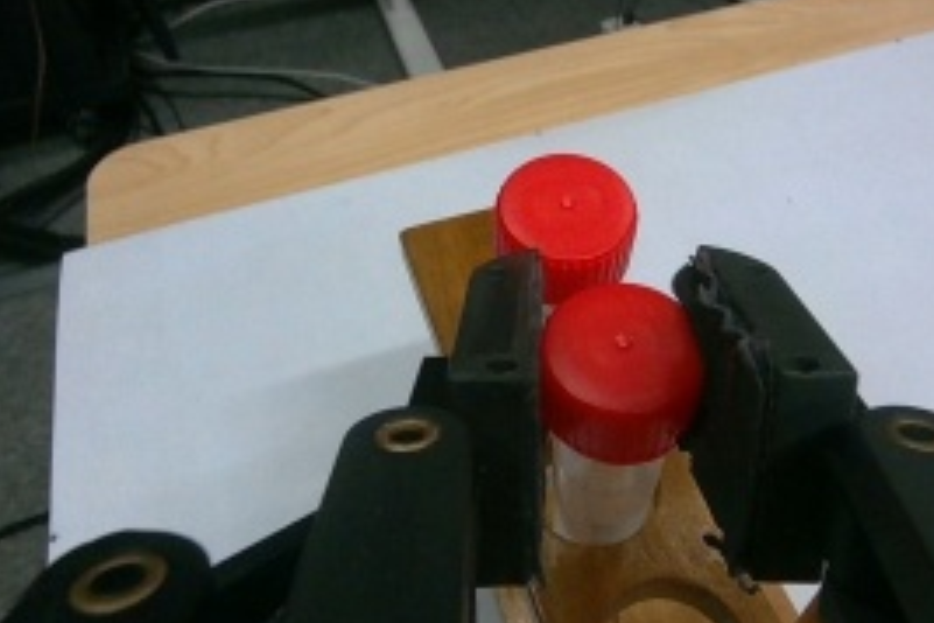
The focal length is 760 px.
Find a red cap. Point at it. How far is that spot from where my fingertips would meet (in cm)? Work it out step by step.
Where the fingertips would meet: at (610, 342), depth ≈ 11.4 cm
Red cap: at (620, 351), depth ≈ 8.5 cm
Forward = object depth − fingertip depth = 8.5 − 11.4 = -2.9 cm
Right of the fingertips ≈ -0.1 cm
Down from the fingertips ≈ -0.1 cm
Distance = √(forward² + right² + down²) = √((-2.9)² + (-0.1)² + (-0.1)²) = 2.9 cm
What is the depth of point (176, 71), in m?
1.509
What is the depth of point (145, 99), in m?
1.449
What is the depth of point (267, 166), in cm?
36.2
